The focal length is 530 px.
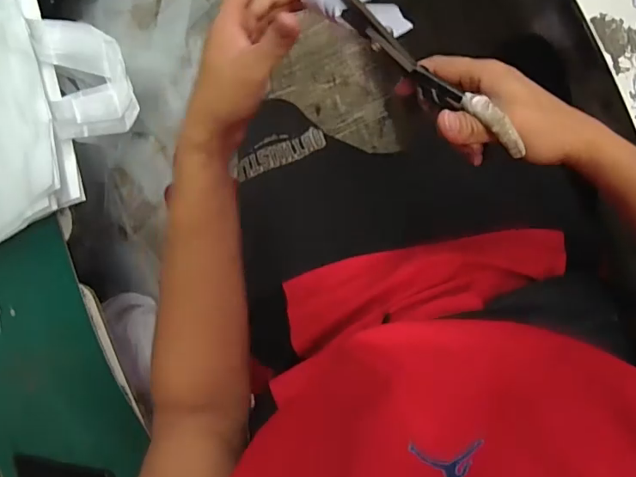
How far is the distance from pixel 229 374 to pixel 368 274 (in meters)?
0.178

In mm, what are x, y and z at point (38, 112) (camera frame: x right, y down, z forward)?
(-300, -124, 502)

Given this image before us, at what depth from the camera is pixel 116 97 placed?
59.2cm

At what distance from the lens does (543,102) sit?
33.9 cm

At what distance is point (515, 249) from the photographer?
0.489 metres

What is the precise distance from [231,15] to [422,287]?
0.292 m

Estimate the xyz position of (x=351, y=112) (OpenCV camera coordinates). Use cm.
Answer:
(7.9, -29.2, 121.4)

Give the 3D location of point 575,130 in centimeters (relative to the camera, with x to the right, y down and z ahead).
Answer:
(18.3, -6.9, 33.9)

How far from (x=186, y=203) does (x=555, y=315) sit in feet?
1.130

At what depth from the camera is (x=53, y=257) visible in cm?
56.7

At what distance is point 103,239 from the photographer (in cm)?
139.4

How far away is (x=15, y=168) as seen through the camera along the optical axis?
0.507 m

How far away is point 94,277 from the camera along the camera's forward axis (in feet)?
4.662

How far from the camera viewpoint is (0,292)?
1.913 feet

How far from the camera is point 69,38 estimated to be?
0.557 m
